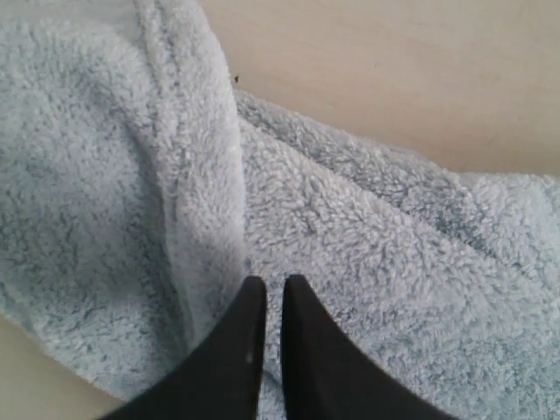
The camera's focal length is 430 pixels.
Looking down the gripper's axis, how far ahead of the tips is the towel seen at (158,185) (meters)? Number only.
0.028

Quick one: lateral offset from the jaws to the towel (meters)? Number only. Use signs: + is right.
-0.037

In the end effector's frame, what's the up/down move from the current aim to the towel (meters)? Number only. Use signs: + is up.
0.026

